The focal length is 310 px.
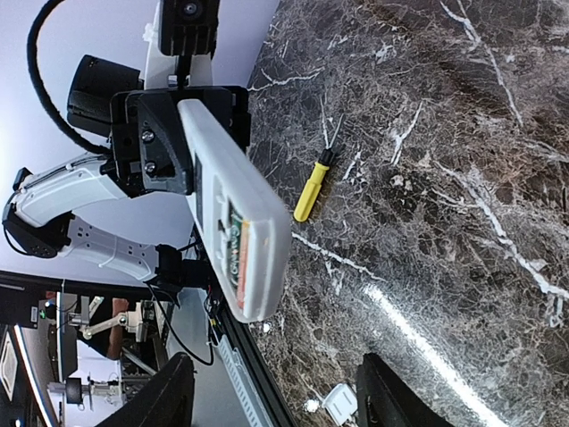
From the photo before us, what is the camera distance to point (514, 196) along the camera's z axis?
18.6 cm

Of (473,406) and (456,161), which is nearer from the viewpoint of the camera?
(473,406)

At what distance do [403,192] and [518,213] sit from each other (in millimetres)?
116

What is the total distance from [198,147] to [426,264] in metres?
0.215

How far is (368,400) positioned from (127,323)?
5.054 feet

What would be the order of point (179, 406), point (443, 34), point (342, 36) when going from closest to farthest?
point (179, 406) → point (443, 34) → point (342, 36)

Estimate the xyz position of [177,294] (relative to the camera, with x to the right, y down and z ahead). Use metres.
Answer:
(-0.331, 0.250, 0.886)

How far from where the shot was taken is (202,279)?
631 mm

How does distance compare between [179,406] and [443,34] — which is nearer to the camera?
[179,406]

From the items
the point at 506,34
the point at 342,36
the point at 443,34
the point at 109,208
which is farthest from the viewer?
the point at 109,208

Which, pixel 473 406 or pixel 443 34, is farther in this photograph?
pixel 443 34

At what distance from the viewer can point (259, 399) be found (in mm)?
428

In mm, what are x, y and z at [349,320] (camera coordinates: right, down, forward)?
(71, 115, 312)

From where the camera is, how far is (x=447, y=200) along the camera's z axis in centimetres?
23.7

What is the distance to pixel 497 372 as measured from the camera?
0.562 feet

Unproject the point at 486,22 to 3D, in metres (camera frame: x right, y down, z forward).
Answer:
(0.188, -0.175, 0.202)

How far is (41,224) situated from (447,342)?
0.502 m

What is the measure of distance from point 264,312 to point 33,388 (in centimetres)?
610.8

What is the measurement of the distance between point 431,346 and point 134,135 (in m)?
0.286

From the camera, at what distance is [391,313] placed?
268mm

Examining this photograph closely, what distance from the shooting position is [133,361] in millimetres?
3256

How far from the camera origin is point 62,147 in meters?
0.572

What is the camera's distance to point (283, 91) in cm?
50.5
